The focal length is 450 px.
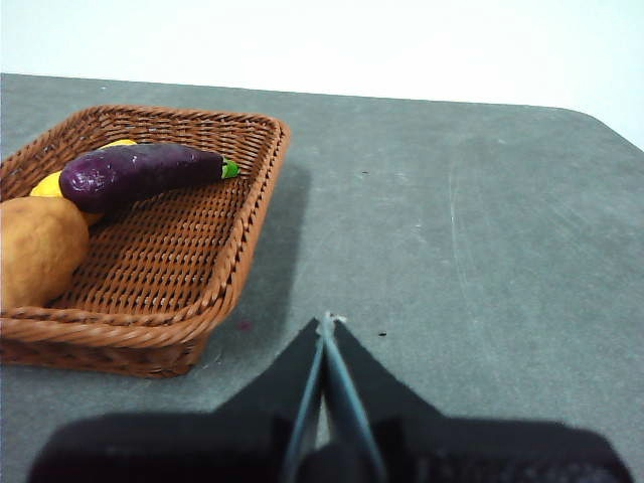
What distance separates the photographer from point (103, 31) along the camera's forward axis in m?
0.642

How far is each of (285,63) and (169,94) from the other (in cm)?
17.0

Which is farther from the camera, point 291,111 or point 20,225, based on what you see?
point 291,111

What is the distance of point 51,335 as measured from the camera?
0.192 m

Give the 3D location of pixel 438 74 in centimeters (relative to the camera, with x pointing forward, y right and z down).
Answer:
(67.0, 15.9, -24.3)

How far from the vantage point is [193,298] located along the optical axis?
27.6 centimetres

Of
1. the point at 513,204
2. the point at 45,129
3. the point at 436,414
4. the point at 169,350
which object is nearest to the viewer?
the point at 436,414

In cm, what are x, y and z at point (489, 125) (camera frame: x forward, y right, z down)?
(61.7, 21.6, -15.6)

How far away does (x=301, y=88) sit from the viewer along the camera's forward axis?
68.3 cm

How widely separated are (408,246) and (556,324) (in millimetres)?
120

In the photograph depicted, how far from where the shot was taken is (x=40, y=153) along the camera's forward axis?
34.0 centimetres

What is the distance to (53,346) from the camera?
0.218 meters

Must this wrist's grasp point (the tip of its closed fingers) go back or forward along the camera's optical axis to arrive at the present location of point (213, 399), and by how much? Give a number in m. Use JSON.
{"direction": "forward", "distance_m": 0.105}

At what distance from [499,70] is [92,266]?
23.93 inches

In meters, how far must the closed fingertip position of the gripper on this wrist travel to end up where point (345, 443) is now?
0.044

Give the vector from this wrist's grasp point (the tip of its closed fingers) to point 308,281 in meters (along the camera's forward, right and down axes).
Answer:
(0.188, -0.015, 0.003)

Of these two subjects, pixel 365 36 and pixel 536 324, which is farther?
pixel 365 36

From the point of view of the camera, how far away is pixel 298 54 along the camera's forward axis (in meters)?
0.657

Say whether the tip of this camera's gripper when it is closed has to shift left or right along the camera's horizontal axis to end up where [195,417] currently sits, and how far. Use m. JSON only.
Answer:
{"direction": "left", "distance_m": 0.017}

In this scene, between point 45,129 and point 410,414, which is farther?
point 45,129

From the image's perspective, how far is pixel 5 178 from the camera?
0.308m

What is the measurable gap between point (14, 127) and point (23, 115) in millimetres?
40

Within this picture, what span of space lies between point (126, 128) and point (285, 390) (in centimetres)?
38.5

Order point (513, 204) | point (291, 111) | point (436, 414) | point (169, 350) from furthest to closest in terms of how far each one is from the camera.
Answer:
point (291, 111)
point (513, 204)
point (169, 350)
point (436, 414)

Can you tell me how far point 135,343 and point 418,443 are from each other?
166 millimetres

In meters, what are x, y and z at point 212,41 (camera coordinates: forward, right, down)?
(0.649, -0.167, -0.282)

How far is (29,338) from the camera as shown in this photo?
191 millimetres
